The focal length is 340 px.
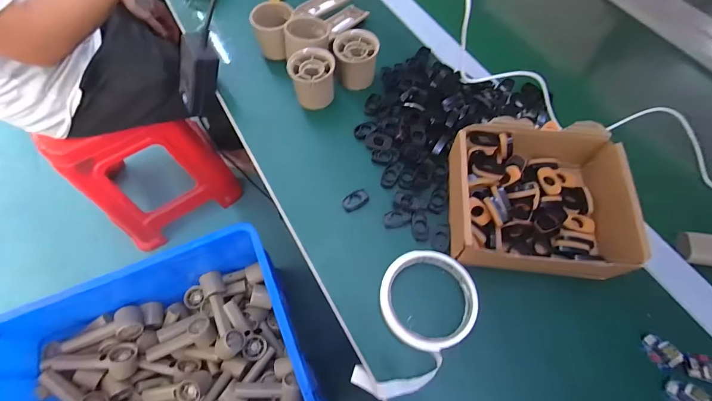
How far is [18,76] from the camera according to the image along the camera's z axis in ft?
1.910

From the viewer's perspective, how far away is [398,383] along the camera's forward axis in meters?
0.302

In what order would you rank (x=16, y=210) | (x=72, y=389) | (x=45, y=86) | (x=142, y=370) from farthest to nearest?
(x=16, y=210), (x=142, y=370), (x=72, y=389), (x=45, y=86)

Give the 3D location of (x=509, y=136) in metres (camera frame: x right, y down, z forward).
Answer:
(0.162, -0.067, 0.359)

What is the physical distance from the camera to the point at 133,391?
78.8cm

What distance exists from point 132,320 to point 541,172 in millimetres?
928

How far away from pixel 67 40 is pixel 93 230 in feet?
2.766

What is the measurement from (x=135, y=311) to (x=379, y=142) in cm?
78.7

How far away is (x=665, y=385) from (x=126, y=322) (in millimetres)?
979

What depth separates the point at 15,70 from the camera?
0.574 metres

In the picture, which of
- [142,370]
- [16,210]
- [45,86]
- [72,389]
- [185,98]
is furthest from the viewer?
[16,210]

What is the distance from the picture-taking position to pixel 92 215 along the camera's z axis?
1.177 metres

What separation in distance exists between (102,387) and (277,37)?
2.777 ft

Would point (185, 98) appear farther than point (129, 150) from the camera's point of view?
No

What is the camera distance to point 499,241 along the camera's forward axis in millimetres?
348

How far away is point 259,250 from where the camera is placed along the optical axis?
75.1cm

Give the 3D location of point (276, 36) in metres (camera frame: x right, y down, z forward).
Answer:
(-0.108, -0.222, 0.462)

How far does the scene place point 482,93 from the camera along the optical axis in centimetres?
44.0

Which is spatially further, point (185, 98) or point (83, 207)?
point (83, 207)

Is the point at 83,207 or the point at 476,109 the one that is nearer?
the point at 476,109

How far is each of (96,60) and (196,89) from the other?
364 millimetres

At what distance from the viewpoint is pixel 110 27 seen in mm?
704

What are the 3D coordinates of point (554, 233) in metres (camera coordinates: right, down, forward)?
(0.210, 0.034, 0.360)
